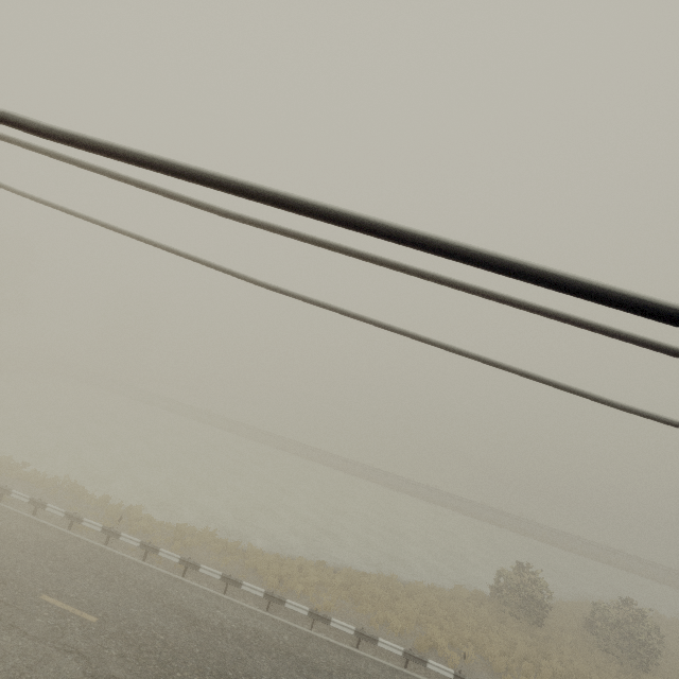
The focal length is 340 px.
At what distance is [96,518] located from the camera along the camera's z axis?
1764 centimetres

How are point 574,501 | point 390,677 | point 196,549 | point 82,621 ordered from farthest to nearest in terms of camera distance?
point 574,501, point 196,549, point 390,677, point 82,621

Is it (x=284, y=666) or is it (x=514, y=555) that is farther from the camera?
(x=514, y=555)

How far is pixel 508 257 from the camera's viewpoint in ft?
3.92

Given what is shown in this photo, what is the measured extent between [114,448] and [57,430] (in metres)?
5.26

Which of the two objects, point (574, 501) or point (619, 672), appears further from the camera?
point (574, 501)

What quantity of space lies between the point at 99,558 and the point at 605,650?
26.8 metres

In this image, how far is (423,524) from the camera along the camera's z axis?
3303cm

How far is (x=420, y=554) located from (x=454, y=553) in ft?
13.6

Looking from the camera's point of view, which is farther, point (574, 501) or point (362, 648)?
point (574, 501)

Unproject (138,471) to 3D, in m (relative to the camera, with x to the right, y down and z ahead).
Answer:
(-15.48, 10.17, 26.14)

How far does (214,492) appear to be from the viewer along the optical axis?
26.5m

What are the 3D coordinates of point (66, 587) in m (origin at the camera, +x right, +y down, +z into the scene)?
(-10.04, 9.10, 12.48)

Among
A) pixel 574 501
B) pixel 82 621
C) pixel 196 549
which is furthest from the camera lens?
pixel 574 501
